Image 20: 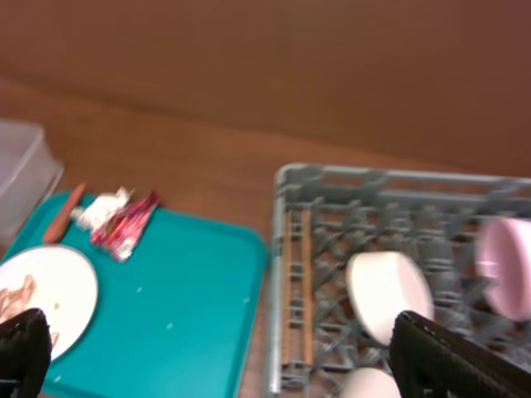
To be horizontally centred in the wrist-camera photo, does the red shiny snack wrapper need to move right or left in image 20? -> right
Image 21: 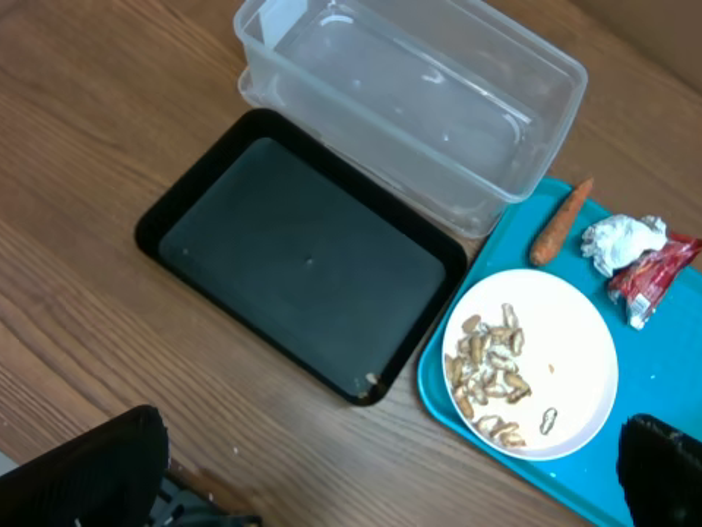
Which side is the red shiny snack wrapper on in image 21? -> right
